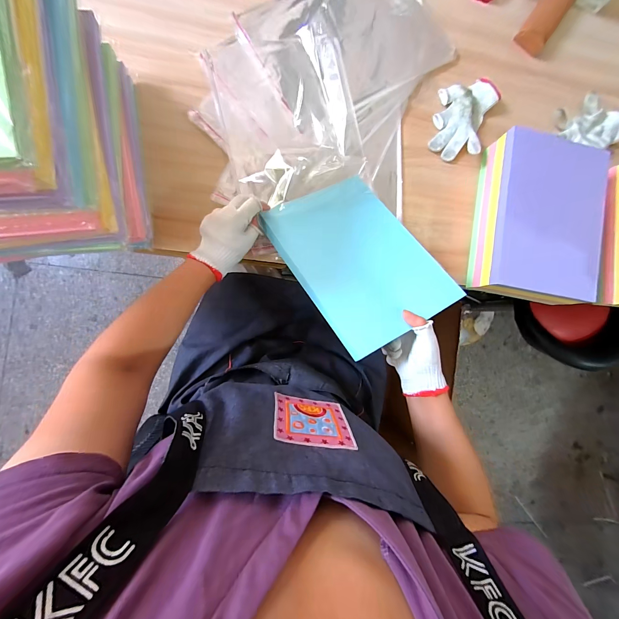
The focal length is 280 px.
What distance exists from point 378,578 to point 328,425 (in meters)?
0.13

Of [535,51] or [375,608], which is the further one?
[535,51]

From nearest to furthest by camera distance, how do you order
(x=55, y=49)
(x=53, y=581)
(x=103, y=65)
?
(x=53, y=581) → (x=55, y=49) → (x=103, y=65)

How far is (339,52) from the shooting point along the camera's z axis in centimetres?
54.0

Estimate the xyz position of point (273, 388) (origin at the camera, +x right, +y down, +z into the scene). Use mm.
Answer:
(-44, 96, 342)

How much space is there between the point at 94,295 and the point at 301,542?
1414 mm

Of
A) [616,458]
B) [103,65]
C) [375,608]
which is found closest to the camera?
[375,608]

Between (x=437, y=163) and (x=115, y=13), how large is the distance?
0.62 meters

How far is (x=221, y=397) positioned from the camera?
0.30 m

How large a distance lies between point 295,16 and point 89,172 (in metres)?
0.50

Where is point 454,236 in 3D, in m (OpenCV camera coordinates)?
(0.304, -0.154, 0.587)

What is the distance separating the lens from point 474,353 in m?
1.48

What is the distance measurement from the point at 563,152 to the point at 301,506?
85.1 cm

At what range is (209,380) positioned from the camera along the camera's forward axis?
465 mm

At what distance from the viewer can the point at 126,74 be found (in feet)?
1.54

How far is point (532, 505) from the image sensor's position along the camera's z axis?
1.46 metres

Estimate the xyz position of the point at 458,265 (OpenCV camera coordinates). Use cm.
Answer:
(31.2, -9.1, 58.7)

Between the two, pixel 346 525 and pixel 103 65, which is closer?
pixel 346 525

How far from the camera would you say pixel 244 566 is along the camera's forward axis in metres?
0.16

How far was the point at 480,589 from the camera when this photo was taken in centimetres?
19.1

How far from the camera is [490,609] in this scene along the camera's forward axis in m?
0.18

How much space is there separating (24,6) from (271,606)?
1.532 ft

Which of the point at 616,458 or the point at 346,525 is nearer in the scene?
the point at 346,525
